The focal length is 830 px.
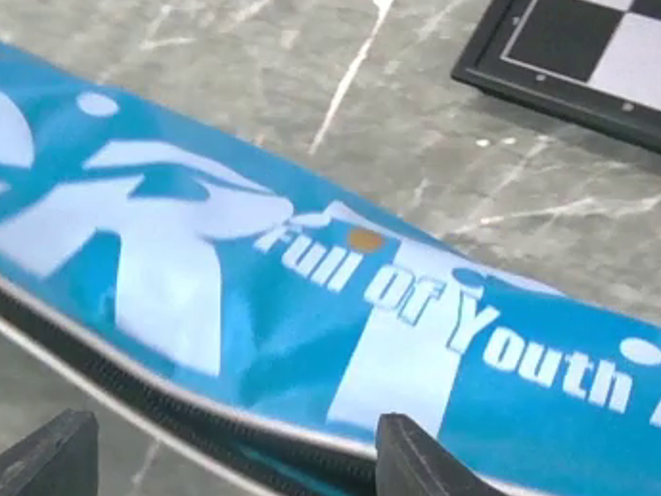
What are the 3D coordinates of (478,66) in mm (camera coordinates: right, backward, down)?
(59, -354, -73)

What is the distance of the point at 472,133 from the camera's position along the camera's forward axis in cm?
36.5

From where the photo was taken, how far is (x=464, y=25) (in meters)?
0.387

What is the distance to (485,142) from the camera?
1.190ft

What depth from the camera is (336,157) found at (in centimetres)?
37.5

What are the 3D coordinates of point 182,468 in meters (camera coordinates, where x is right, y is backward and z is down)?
(-0.062, -0.335, 0.091)

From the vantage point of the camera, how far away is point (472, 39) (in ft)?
1.178

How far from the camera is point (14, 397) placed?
14.32 inches

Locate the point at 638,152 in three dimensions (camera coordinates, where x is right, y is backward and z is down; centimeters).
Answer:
(12.2, -34.7, -3.7)

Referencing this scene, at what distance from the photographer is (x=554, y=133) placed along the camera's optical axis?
0.357m

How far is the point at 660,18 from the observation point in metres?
0.344

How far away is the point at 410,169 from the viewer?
0.365 m
